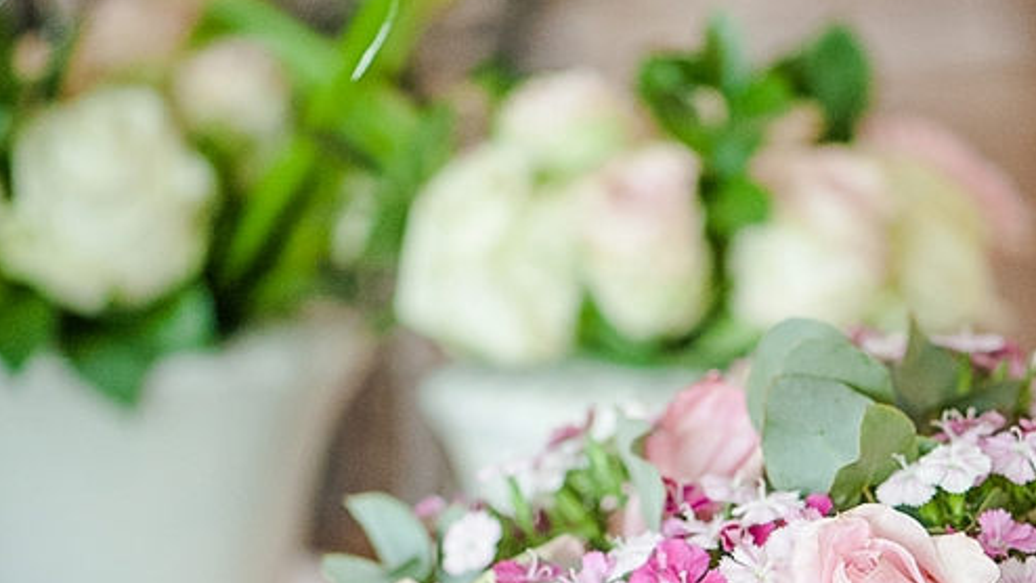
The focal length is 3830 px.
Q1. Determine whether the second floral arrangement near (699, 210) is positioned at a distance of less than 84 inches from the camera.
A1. yes

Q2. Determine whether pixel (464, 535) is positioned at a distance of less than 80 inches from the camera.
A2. yes

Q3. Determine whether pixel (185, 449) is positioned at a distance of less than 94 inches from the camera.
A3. yes

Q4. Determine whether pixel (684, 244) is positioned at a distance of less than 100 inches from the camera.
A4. yes

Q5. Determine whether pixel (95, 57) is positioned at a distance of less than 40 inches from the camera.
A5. no

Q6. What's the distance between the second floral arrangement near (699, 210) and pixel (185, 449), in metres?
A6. Roughly 0.186 metres in a straight line.

